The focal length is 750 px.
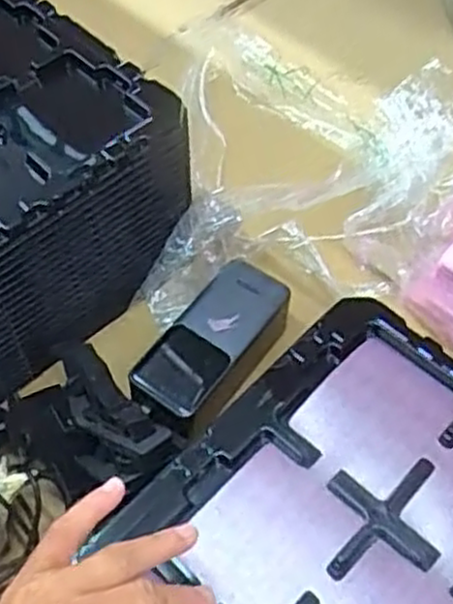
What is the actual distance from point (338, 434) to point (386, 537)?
6.3 centimetres

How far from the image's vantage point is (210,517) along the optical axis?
0.450m

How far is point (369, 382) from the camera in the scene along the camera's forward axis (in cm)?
48.9

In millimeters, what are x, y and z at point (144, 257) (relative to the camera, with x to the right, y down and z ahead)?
(-62, -33, 560)

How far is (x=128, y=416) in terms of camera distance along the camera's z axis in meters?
0.483

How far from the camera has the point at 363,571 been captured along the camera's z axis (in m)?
0.431

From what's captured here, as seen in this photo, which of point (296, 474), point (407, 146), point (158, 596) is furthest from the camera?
point (407, 146)

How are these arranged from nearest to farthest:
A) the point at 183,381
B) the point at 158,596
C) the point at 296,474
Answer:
1. the point at 158,596
2. the point at 296,474
3. the point at 183,381

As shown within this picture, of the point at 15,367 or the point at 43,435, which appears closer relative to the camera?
the point at 43,435

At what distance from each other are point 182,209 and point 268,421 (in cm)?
16.6

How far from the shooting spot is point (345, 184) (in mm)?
630

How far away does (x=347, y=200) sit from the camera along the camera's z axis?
2.041 ft

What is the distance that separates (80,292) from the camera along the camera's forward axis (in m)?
0.537

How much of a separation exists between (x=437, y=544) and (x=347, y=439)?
0.238ft

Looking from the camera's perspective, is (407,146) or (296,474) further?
(407,146)

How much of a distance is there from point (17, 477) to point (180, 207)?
215 mm

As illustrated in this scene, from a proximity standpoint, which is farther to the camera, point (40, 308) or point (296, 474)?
point (40, 308)

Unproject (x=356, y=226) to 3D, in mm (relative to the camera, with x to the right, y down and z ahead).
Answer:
(100, -60, 599)

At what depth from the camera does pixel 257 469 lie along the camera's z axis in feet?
1.525

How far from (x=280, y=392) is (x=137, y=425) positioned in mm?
92

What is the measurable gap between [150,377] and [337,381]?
122mm

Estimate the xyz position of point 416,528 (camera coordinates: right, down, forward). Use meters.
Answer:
(0.104, 0.125, 0.445)

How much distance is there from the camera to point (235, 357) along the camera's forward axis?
52.1 centimetres
